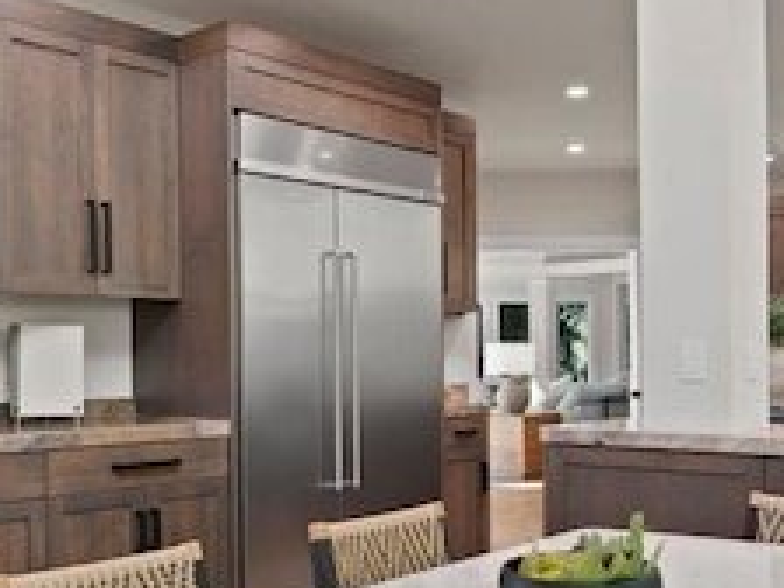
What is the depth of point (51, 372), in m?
4.07
